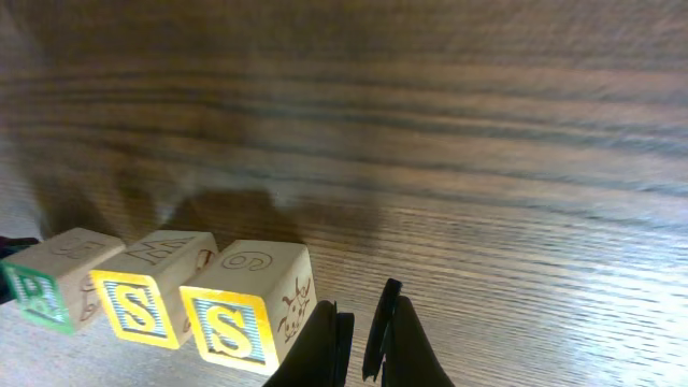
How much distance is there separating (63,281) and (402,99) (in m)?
0.140

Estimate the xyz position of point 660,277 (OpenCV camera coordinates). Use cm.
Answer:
(8.4, 2.2, 9.1)

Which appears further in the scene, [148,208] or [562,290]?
[148,208]

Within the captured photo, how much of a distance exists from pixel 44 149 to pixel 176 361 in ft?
0.387

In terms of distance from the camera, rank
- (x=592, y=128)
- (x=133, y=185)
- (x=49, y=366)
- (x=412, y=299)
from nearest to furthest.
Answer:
(x=592, y=128) < (x=412, y=299) < (x=133, y=185) < (x=49, y=366)

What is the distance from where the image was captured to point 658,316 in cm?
9.4

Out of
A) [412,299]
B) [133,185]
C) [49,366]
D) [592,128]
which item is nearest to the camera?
[592,128]

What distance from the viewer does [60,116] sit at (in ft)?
0.462

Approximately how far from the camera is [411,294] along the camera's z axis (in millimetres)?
117

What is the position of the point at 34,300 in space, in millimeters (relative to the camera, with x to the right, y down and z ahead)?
(-124, 44, 140)

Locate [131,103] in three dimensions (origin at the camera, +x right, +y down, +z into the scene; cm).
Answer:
(-7.7, -3.2, 12.7)

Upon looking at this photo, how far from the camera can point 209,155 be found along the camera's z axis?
0.124 meters

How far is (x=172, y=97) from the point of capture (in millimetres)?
120

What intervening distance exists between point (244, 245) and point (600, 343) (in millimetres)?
117

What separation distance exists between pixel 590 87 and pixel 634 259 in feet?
0.156

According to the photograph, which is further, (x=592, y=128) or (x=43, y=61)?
(x=43, y=61)

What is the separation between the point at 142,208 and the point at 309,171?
0.262 ft

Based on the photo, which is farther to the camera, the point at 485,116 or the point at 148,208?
the point at 148,208

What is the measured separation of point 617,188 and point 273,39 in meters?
0.100

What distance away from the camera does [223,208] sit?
0.130m

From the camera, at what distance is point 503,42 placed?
0.274 ft

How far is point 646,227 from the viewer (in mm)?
88

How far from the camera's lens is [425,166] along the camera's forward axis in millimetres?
100
